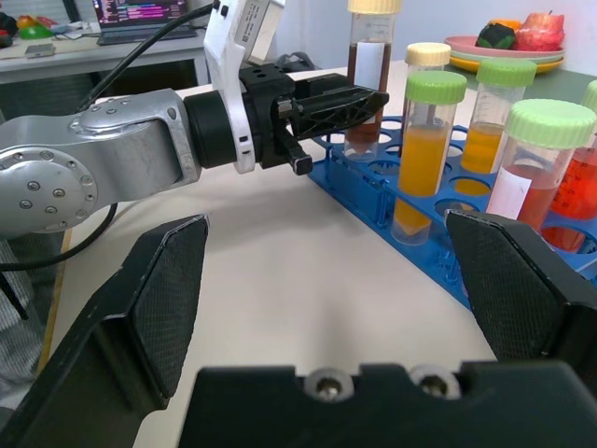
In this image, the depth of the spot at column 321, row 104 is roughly 23.4 centimeters.
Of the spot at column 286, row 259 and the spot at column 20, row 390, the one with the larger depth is the spot at column 20, row 390.
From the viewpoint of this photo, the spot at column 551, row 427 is 4.1 centimeters away.
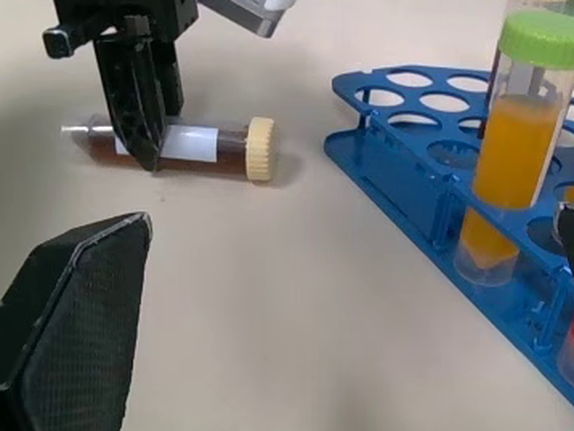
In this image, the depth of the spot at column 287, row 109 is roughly 41.7 centimeters.
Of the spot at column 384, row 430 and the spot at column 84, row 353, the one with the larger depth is the spot at column 384, row 430.
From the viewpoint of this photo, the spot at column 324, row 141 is 37.4 centimeters away.
